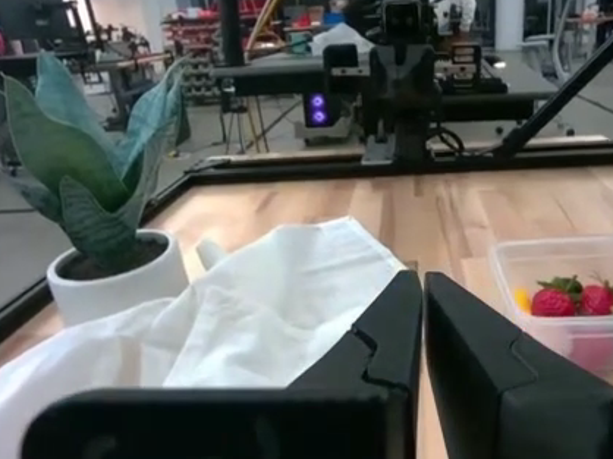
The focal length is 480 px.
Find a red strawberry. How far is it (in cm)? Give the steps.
Position in the image: (552, 305)
Opposite edges: (533, 302), (572, 302)
Size in pixels = 572 − 533 = 39 px
Physical size ≈ 2.9 cm
Depth = focal length × physical size / size in pixels = 480 × 2.9 / 39 = 35.7 cm
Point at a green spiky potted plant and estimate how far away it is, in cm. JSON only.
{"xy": [88, 179], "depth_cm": 33.3}
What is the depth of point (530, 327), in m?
0.322
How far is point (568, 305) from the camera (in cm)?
36.1
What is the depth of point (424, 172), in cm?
75.1
